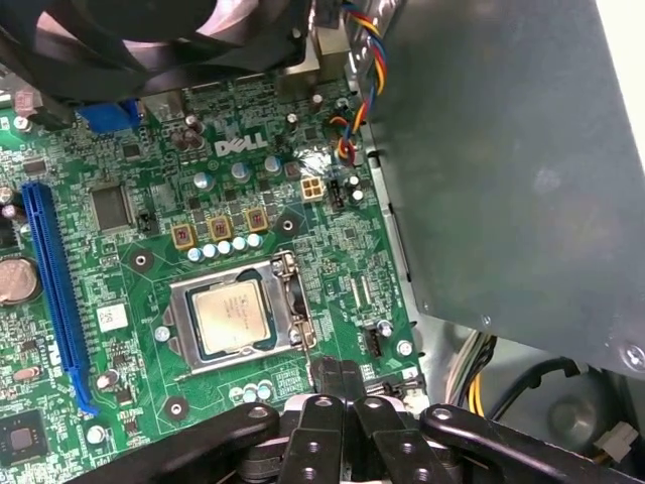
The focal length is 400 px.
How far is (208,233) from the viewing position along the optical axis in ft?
0.665

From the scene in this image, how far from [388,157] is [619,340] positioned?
0.142 meters

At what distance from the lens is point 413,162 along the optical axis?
178 millimetres

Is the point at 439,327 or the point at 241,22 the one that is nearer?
the point at 241,22

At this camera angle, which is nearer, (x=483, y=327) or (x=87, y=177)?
(x=483, y=327)

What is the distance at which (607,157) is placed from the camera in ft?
0.258

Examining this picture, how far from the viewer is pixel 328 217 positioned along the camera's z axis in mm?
210

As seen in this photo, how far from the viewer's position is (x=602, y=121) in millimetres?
78

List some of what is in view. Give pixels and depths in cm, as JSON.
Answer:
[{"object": "cpu", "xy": [232, 314], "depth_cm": 19.6}, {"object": "green board", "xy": [130, 151], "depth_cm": 20.0}, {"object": "metal bracket", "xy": [297, 314], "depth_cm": 20.4}]

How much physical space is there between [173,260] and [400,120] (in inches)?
5.07

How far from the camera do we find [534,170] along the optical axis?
101 mm

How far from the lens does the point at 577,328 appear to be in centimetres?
9.9

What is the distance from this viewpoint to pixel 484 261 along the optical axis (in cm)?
13.7

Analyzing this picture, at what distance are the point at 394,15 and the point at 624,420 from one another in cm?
24.5

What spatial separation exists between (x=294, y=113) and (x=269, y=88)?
0.019 metres

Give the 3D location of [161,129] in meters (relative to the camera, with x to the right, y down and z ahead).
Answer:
(-0.081, -0.061, 0.203)

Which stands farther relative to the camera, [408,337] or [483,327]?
[408,337]

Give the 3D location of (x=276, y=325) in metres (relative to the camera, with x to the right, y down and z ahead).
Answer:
(-0.022, 0.038, 0.201)
